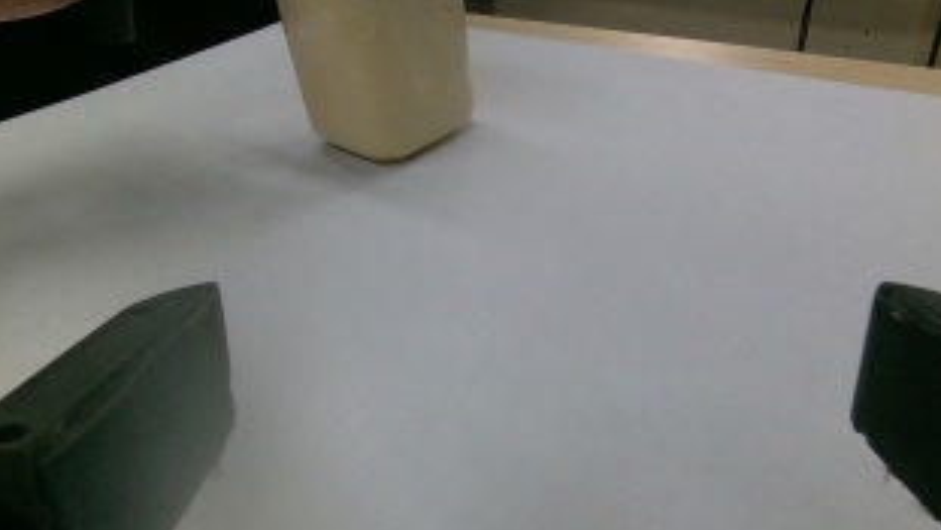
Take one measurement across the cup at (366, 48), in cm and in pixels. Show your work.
True size ≈ 9.7 cm
Endpoints: (295, 65), (463, 26)
Size in the image = √((463 − 295)² + (65 − 26)²) = 172 px
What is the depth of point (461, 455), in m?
0.21
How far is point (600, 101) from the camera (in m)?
0.42
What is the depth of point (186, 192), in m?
0.38
